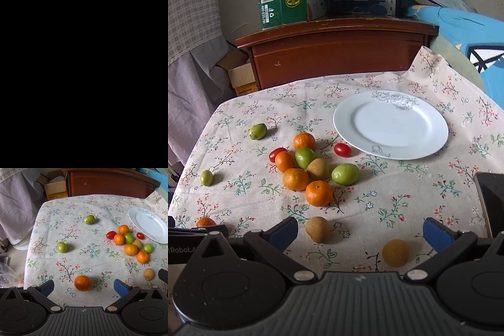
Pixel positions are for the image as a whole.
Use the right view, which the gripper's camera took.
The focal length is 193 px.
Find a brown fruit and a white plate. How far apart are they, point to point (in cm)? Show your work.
Brown fruit: at (317, 229), depth ~ 18.6 cm
White plate: at (435, 124), depth ~ 32.5 cm
Difference across the image ~ 23.2 cm
Depth difference = 32.5 - 18.6 = 13.9 cm
Distance = sqrt(difference across the image**2 + depth difference**2) = sqrt(23.2**2 + 13.9**2) = 27.0 cm
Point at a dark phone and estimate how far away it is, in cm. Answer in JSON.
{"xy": [502, 207], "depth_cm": 21.2}
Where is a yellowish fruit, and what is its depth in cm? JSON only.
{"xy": [395, 251], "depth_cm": 17.4}
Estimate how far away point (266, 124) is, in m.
0.341
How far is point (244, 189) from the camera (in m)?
0.244
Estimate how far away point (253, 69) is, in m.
0.388
